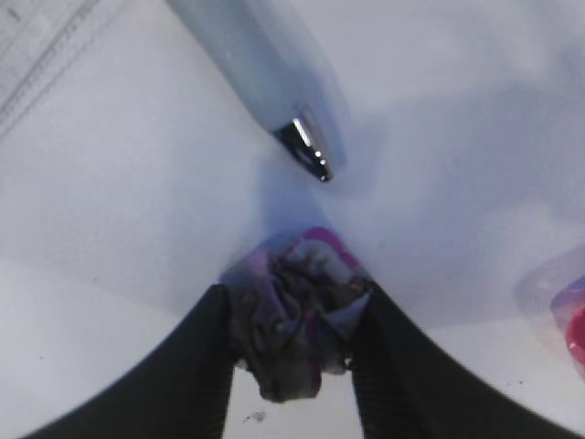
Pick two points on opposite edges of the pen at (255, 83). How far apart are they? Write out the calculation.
True size ≈ 1.1 cm
Endpoints: (240, 96), (284, 62)
Size in the image = √((284 - 240)² + (96 - 62)²) = 56 px
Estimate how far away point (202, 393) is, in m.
0.085
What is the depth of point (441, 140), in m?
0.096
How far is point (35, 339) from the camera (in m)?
0.138
